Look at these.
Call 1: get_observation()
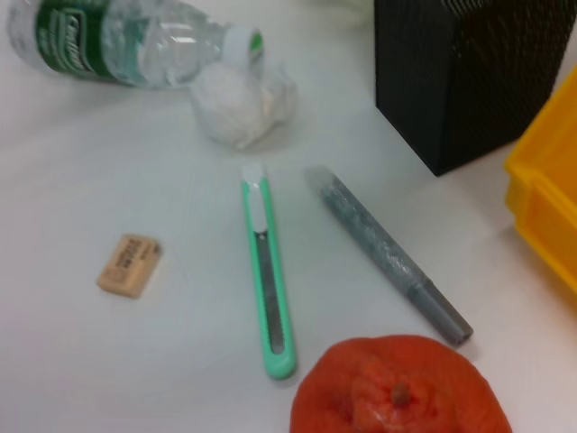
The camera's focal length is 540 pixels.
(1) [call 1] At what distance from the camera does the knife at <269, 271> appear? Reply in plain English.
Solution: From the lens, the knife at <269, 271> is about 28.8 cm away.
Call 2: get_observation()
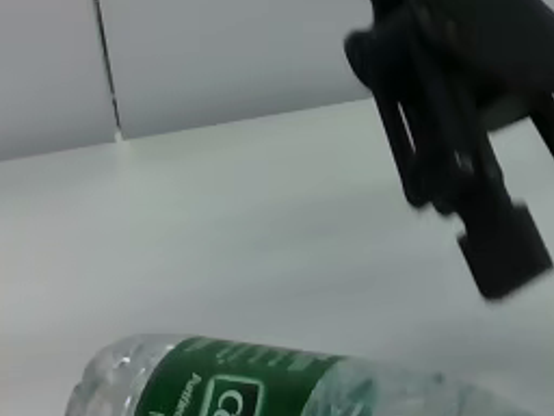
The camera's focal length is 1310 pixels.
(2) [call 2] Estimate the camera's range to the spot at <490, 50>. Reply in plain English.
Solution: The camera sees the spot at <490, 50> at a depth of 36.8 cm.
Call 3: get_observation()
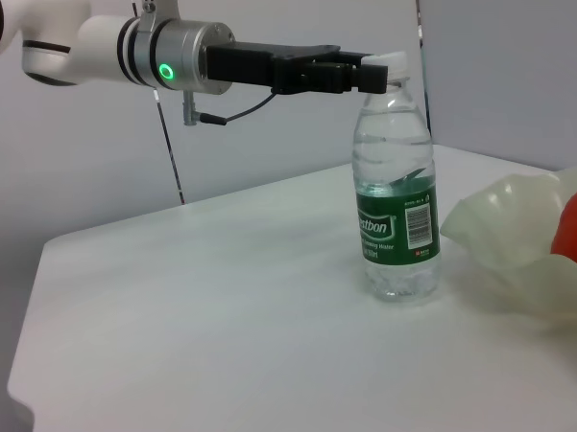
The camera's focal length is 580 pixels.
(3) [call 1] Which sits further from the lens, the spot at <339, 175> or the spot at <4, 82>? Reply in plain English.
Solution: Depth comparison of the spot at <4, 82> and the spot at <339, 175>: the farther is the spot at <4, 82>.
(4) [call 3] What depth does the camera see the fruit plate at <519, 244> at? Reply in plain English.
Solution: The depth of the fruit plate at <519, 244> is 47.9 cm.
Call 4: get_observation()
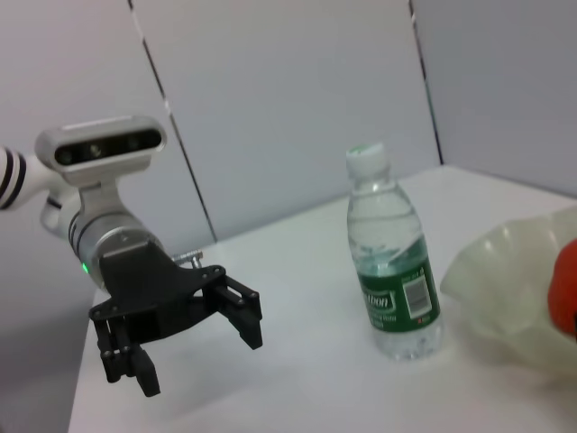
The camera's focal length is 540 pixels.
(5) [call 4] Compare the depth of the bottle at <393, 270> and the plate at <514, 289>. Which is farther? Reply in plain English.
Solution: From the camera's viewpoint, the farther of the bottle at <393, 270> and the plate at <514, 289> is the plate.
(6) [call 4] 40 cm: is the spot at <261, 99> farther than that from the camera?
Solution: yes
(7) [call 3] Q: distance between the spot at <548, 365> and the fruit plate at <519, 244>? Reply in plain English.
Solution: distance from the spot at <548, 365> to the fruit plate at <519, 244> is roughly 15.1 cm
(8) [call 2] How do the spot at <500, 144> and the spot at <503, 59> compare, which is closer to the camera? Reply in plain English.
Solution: Weighing the spot at <500, 144> against the spot at <503, 59> for camera distance, the nearer is the spot at <503, 59>.
